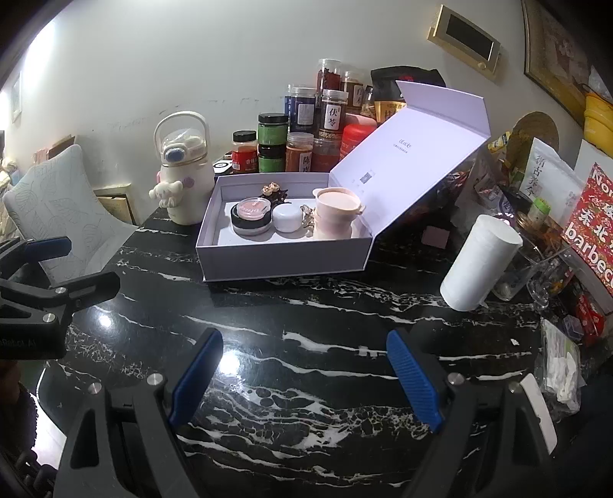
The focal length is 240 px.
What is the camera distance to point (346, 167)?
1.349 feet

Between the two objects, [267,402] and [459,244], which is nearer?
[267,402]

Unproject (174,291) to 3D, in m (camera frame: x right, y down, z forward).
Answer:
(-0.174, 0.035, 0.281)

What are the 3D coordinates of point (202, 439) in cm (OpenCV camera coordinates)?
(-9.4, 15.9, 15.7)

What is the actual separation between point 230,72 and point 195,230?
506 millimetres

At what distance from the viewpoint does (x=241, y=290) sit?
0.292 metres

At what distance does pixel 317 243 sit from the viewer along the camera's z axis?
0.284 m

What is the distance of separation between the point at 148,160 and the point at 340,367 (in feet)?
3.015

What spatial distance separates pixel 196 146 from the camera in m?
0.305

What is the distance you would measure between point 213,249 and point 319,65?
53.5 centimetres

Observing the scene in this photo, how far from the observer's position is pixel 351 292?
0.994 ft

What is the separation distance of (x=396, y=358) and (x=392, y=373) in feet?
0.485

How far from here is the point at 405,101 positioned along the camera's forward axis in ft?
1.150

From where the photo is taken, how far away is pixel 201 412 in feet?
0.580

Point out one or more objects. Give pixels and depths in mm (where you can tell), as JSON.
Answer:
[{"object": "cream cartoon water bottle", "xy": [184, 180]}, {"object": "small white jar", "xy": [286, 218], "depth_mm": 359}, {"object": "white paper roll", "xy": [479, 264], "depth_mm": 235}, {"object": "open lavender gift box", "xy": [284, 257], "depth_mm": 291}, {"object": "worktop", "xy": [307, 345], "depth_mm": 243}]

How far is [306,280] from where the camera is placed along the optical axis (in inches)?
12.32

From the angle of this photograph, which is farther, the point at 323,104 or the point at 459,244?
the point at 323,104

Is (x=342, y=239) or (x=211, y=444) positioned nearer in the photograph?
(x=211, y=444)
